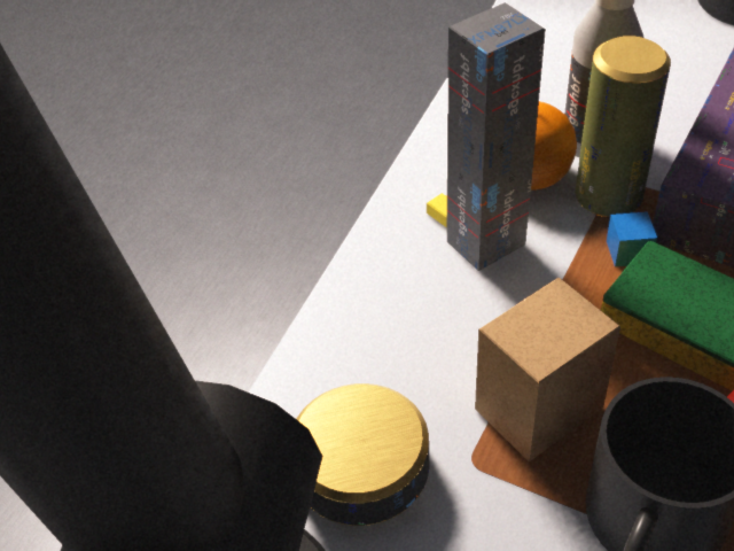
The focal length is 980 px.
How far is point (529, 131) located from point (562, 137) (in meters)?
0.093

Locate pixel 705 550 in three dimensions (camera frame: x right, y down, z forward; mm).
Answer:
(188, 152, 536)

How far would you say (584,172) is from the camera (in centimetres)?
73.5

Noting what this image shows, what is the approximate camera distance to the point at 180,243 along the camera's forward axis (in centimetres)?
181.8

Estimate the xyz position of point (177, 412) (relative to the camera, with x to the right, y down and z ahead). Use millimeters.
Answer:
(-71, 51, 369)

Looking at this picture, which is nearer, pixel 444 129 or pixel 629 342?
pixel 629 342

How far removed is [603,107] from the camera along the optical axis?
2.233 ft

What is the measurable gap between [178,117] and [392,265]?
4.762 feet

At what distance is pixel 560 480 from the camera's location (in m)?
0.597

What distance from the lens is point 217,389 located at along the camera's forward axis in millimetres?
452

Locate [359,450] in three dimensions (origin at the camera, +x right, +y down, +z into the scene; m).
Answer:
(-0.004, 0.104, 0.580)

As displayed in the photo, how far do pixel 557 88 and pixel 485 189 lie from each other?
0.248 meters

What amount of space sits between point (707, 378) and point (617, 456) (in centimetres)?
9.3

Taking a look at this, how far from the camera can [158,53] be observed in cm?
225.0

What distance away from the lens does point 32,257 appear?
0.965 ft

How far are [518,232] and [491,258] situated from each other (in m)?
0.028

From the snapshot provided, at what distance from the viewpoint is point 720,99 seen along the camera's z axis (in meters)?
0.754

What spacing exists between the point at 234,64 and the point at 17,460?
1.947 meters

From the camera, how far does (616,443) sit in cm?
58.6
